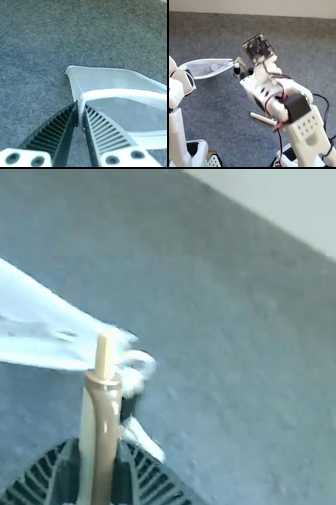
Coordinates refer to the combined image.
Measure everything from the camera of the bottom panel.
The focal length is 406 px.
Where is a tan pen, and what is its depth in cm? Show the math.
Pixel: (101, 393)
Edge pixels: (81, 458), (114, 461)
Size in pixels = √((114 - 81)² + (461 - 458)²) = 33 px
Real size ≈ 1.0 cm
Distance from the camera = focal length × real size / size in pixels = 406 × 1.0 / 33 = 12.3 cm
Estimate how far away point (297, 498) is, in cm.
31.8
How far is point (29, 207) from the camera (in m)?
0.43
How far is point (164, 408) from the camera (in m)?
0.34
